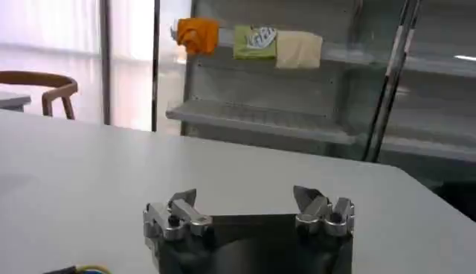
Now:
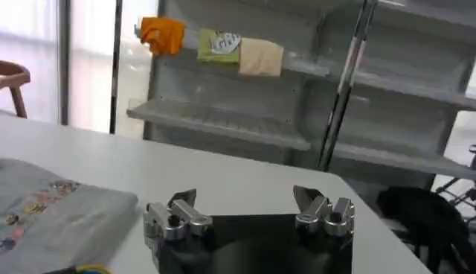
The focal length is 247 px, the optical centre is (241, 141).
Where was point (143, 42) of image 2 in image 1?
[179, 43]
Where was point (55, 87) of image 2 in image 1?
[99, 95]
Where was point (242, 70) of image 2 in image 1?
[279, 64]
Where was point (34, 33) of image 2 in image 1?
[79, 47]
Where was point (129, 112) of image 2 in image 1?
[167, 113]
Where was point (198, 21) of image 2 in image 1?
[230, 20]
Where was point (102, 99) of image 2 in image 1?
[141, 103]
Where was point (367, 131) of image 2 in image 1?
[416, 122]
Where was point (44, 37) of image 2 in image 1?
[88, 50]
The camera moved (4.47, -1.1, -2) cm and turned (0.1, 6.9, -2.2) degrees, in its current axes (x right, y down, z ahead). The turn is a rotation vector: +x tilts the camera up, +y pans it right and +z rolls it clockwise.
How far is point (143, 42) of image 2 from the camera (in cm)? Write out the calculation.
In image 1: (179, 43)
Lens distortion: small
Without the rotation = (179, 43) rotated by (-0.1, -6.9, 2.2) degrees = (150, 37)
Parallax in x = 150 - 143 = 7 px, too small to triangulate
Depth ≈ 110.0 cm
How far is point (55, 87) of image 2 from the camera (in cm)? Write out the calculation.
In image 1: (99, 95)
Lens distortion: small
Without the rotation = (99, 95) rotated by (-0.1, -6.9, 2.2) degrees = (58, 85)
Parallax in x = 58 - 55 = 3 px, too small to triangulate
Depth ≈ 177.8 cm
